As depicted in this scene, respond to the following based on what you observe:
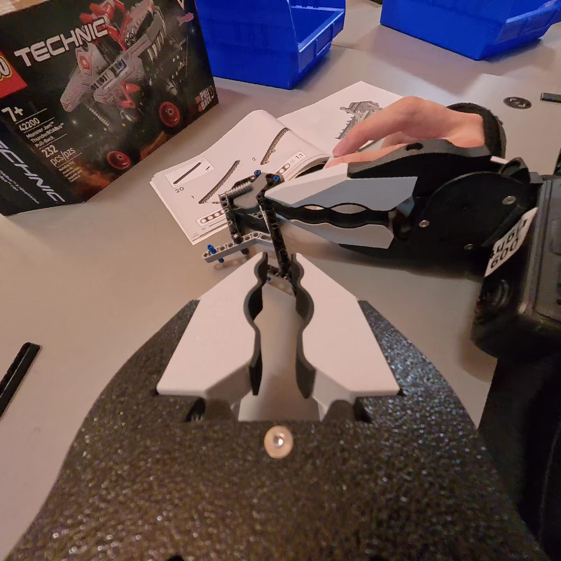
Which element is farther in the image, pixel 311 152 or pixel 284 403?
pixel 311 152

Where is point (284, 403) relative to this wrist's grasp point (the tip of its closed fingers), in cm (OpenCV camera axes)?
(0.3, 10.1, 1.3)

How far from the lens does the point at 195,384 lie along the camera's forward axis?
0.065 metres

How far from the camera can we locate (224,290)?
0.336ft

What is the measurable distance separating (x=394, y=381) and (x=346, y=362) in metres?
0.014

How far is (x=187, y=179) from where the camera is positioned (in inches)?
11.43

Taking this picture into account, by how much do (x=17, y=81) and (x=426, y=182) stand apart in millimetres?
332

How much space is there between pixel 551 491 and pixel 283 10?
52.2 centimetres

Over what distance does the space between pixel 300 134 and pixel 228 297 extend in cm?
30.9

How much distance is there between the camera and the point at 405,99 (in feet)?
0.480

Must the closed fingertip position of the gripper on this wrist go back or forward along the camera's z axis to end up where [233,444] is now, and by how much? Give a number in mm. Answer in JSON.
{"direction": "back", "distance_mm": 103}

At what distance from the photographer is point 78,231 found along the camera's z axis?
25.7 cm

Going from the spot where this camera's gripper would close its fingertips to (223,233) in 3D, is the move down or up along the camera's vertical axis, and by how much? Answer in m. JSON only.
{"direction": "up", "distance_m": 0.034}

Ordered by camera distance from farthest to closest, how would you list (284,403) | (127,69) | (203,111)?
(203,111), (127,69), (284,403)

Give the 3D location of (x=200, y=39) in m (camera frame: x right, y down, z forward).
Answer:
(-0.107, -0.322, 0.314)

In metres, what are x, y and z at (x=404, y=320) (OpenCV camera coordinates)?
(0.100, 0.033, 0.190)

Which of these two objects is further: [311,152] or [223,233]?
[311,152]

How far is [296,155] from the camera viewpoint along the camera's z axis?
0.878ft

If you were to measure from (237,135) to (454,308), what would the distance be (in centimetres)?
30.7

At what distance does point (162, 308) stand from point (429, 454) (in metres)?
0.207

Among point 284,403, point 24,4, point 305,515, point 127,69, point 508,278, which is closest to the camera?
point 305,515

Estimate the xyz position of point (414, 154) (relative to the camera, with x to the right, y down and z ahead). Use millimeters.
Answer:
(73, -69, 129)

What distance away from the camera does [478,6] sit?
389 mm

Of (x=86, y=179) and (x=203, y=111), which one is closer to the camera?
(x=86, y=179)

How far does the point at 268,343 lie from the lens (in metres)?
0.187

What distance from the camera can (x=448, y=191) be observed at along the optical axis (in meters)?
0.138

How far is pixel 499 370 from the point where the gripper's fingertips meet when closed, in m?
0.179
